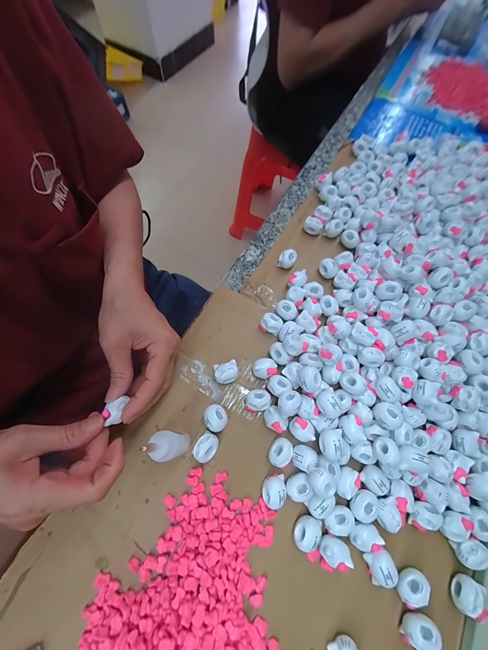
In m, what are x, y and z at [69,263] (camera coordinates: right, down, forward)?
(-0.164, -0.058, 0.232)

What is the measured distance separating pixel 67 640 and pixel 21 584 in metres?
0.058

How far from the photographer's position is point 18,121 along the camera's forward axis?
0.558 ft

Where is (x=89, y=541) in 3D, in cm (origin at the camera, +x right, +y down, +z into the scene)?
(-13.7, 19.3, 22.0)

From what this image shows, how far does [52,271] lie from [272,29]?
697 mm

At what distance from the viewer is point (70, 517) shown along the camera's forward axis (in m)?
0.225

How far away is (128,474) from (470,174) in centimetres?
60.5

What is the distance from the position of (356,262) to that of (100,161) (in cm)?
32.3

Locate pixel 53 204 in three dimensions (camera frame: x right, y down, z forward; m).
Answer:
(-0.153, -0.097, 0.198)

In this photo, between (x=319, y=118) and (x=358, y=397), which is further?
(x=319, y=118)

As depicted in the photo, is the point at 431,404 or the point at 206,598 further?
the point at 431,404

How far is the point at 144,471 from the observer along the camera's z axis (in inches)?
9.43

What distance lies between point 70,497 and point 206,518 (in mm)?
115

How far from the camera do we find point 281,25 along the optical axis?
0.497 meters

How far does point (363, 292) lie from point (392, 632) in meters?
0.302

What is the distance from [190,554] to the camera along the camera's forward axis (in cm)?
21.0

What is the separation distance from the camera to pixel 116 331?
0.711ft

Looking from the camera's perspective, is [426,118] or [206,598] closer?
[206,598]

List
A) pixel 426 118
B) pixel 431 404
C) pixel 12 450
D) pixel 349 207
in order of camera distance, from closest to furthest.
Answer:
pixel 12 450 < pixel 431 404 < pixel 349 207 < pixel 426 118

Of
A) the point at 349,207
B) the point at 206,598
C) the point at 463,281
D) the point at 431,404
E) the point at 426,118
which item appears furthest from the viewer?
the point at 426,118

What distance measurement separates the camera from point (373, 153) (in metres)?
0.388

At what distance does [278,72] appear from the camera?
0.561m

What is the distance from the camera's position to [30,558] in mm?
213
